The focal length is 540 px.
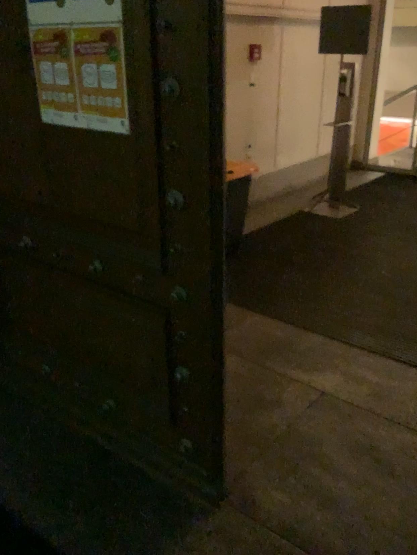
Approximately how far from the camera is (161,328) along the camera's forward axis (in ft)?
5.92

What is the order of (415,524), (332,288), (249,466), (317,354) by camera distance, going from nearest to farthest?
1. (415,524)
2. (249,466)
3. (317,354)
4. (332,288)

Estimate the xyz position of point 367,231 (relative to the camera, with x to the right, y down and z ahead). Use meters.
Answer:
(1.37, -0.40, 4.63)

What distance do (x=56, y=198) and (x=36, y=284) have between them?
0.47m

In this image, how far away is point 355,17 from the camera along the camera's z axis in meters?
4.78

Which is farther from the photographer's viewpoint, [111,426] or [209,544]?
[111,426]

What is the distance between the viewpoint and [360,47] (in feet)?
15.9

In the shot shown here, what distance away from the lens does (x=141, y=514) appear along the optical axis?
1829 mm

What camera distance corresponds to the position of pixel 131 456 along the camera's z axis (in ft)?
6.66

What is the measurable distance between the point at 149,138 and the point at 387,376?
171cm

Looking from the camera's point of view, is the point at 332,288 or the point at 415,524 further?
the point at 332,288

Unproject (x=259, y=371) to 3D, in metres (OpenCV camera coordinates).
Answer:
(0.25, 0.46, 2.64)

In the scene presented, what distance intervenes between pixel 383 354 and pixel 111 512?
1.61 metres

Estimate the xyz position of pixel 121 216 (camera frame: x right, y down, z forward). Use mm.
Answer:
(-283, -200, 1749)

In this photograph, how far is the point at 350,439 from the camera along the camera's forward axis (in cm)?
219

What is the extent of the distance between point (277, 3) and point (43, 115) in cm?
384

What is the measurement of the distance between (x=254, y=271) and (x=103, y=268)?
81.0 inches

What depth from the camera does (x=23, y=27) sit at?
175 centimetres

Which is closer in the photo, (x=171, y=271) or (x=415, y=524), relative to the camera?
(x=171, y=271)

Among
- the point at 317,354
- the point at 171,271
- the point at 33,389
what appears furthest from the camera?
the point at 317,354

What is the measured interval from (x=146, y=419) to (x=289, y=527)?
0.62 metres

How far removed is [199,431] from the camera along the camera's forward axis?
181 centimetres

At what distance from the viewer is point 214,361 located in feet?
5.42
